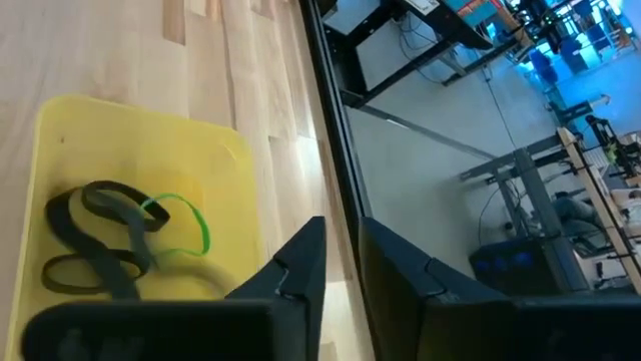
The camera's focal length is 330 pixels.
closest to cam between the surface at 446,127 and the surface at 209,88?
(A) the surface at 446,127
(B) the surface at 209,88
(B) the surface at 209,88
Depth to the surface at 590,61, please.
(A) 2.57 metres
(B) 3.78 metres
(B) 3.78 metres
what's the gap in depth from the surface at 90,190 to the surface at 565,156
(A) 2.23 metres
(B) 0.69 metres
(C) 1.24 metres
(A) 2.23 metres
